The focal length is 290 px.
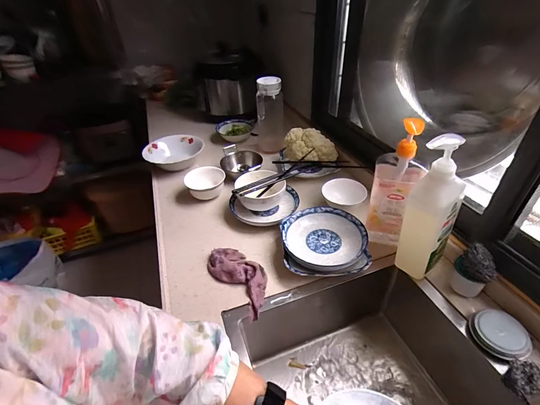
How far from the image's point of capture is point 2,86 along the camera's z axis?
123.2cm

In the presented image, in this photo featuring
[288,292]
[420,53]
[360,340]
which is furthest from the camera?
[420,53]

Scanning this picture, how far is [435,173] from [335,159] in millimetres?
446

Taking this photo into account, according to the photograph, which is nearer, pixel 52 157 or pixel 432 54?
pixel 432 54

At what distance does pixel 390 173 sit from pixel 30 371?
0.59m

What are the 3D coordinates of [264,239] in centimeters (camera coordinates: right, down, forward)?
(-1.4, 9.0, 70.0)

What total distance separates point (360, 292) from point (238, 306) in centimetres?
26.9

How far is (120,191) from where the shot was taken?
1.48 metres

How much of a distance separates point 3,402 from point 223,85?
1.09m

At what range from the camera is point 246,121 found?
1.15m

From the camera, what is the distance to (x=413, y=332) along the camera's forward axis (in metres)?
0.66

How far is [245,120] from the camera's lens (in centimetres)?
115.0

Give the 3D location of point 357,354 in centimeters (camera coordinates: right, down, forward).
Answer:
(19.6, 34.2, 65.2)

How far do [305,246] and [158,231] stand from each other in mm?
371

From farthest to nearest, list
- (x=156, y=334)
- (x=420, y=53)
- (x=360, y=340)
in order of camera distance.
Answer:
(x=420, y=53) > (x=360, y=340) > (x=156, y=334)

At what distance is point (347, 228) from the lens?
65.8cm

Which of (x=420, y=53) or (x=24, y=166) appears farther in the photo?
(x=24, y=166)

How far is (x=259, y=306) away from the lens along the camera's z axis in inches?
21.87

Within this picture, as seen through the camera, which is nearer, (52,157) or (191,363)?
(191,363)

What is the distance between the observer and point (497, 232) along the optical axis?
1.741ft

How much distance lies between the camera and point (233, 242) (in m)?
0.70

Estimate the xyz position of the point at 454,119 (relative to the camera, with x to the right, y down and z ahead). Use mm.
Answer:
(665, -299, 1049)

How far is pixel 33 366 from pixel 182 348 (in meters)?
0.12
